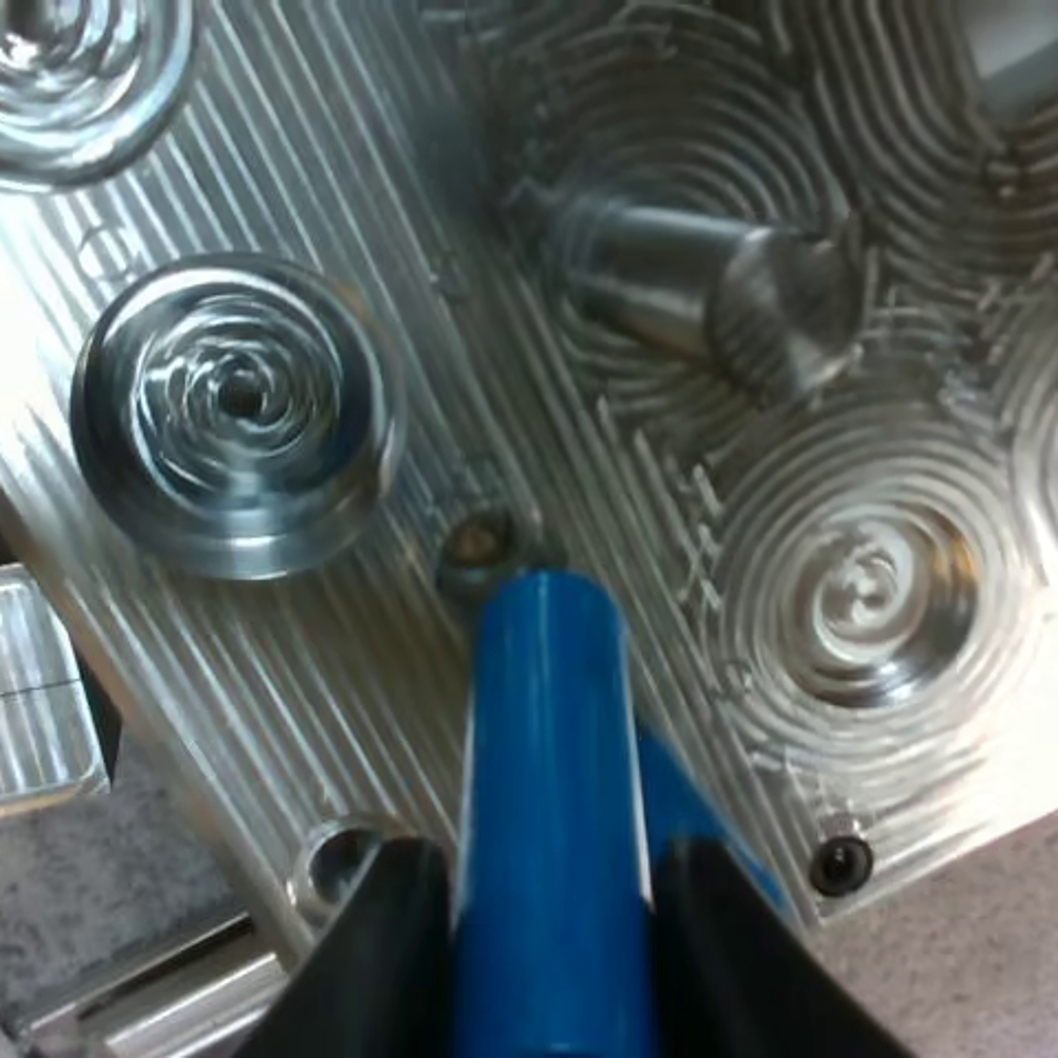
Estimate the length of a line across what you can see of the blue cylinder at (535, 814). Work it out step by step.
Actual size ≈ 1.4 cm
Opposite edges: (466, 814), (640, 814)
Apparent size = 640 − 466 = 174 px
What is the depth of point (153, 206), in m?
0.16
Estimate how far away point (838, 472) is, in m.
0.18
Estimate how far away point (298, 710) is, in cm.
17.9
